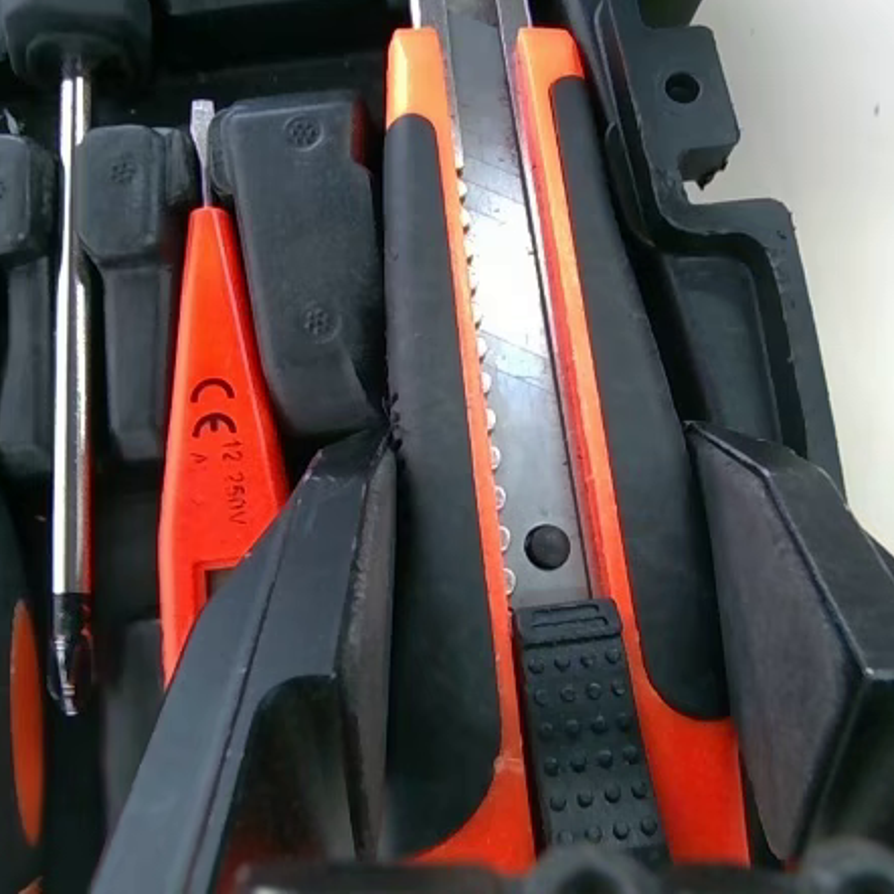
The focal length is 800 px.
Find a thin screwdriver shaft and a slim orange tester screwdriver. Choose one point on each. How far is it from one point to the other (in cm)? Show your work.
Thin screwdriver shaft: at (71, 454), depth ~ 10.2 cm
Slim orange tester screwdriver: at (225, 468), depth ~ 9.7 cm
Difference across the image ~ 2.2 cm
Depth difference = 10.2 - 9.7 = 0.5 cm
Distance = sqrt(difference across the image**2 + depth difference**2) = sqrt(2.2**2 + 0.5**2) = 2.3 cm
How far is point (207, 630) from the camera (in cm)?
6.2
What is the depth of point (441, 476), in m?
0.087
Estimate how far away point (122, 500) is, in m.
0.106
